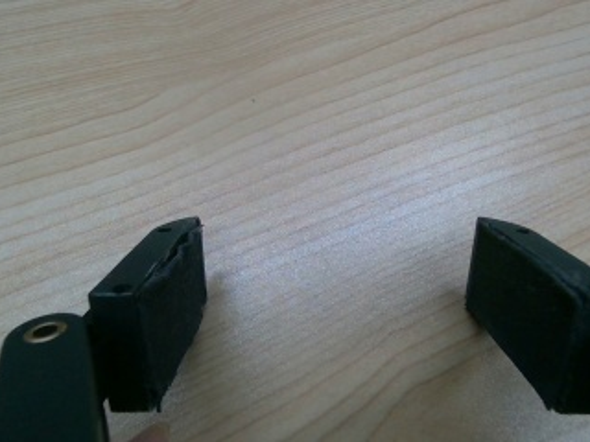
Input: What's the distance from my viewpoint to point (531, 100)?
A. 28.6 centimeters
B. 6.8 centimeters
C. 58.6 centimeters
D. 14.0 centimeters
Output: D
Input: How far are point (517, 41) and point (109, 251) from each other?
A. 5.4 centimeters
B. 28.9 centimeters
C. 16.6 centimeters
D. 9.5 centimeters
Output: C
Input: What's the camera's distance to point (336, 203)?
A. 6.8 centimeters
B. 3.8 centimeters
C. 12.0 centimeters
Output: C
